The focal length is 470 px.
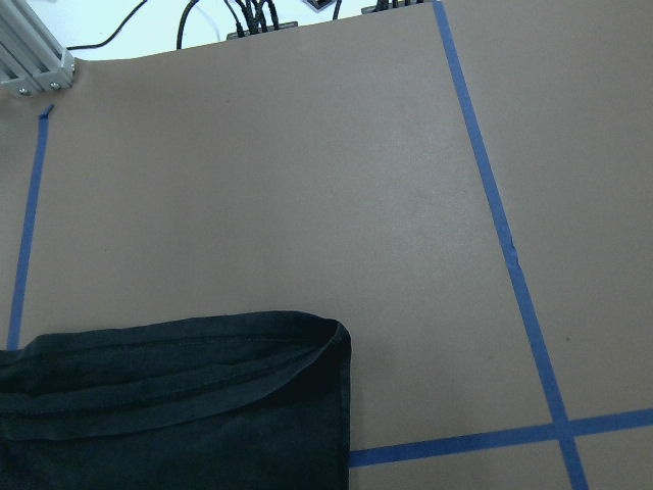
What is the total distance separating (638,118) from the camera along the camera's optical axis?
393 mm

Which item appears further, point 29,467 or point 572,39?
point 572,39

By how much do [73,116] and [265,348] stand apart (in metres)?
0.31

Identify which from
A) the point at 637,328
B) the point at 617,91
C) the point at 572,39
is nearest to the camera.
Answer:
the point at 637,328

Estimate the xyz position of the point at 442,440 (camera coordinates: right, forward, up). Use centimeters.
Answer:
(7.6, 31.3, -13.1)

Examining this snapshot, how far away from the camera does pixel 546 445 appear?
0.999 feet

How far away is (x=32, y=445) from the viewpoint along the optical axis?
0.34 m

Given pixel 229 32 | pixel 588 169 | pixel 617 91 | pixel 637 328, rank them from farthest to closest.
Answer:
pixel 229 32 > pixel 617 91 > pixel 588 169 > pixel 637 328

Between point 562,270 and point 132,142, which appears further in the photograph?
point 132,142

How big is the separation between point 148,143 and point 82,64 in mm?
130

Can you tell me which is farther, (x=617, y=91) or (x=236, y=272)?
(x=617, y=91)

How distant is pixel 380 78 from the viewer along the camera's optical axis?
0.44 meters

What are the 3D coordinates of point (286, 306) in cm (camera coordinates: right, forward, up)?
(-3.2, 36.4, -4.9)

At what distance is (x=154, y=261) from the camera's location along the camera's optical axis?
39.2 centimetres

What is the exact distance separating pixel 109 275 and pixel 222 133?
0.16 m

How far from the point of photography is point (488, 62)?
17.09 inches

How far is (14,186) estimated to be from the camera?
43.9cm

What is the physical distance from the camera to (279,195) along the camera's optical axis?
15.85 inches

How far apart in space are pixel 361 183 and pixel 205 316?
0.549 ft

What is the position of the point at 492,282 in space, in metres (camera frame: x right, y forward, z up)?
(0.123, 0.352, -0.029)

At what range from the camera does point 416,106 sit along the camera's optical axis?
0.42 meters

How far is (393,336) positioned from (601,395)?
142 mm

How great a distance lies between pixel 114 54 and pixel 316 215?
0.45 metres
